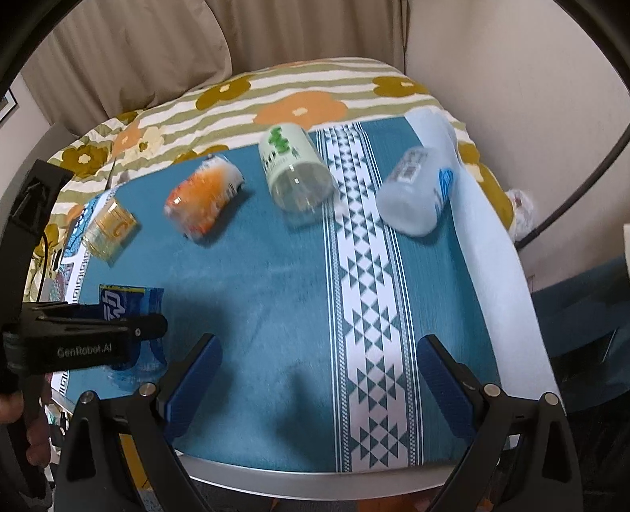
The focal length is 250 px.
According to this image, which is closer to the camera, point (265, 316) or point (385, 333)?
point (385, 333)

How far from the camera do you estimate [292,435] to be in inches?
6.06

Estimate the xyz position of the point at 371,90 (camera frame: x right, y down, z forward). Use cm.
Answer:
(19.3, -58.5, 70.5)

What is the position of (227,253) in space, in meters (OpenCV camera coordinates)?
(-0.090, -0.003, 0.241)

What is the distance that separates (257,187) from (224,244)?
0.08m

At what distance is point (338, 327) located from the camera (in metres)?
0.19

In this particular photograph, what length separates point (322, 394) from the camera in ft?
0.55

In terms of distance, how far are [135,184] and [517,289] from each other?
0.54m

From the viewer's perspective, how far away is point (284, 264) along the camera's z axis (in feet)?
0.75

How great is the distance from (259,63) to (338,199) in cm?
132.3

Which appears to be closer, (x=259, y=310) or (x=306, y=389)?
(x=306, y=389)

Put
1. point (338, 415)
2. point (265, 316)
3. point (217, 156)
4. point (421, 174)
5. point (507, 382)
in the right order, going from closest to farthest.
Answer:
point (507, 382)
point (338, 415)
point (421, 174)
point (265, 316)
point (217, 156)

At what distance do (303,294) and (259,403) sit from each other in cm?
10.1

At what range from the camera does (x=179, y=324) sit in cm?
21.0

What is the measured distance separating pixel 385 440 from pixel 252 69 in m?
1.55

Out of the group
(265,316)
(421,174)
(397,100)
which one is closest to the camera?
(421,174)

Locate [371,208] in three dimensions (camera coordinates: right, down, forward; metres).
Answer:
(0.058, -0.049, 0.245)

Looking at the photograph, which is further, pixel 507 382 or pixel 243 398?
pixel 243 398

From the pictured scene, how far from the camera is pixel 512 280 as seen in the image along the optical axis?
0.14 meters

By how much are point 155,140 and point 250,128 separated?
0.46 meters

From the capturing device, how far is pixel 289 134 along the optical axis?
0.23 metres

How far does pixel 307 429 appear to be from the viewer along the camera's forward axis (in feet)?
0.51

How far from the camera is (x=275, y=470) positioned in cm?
13.9
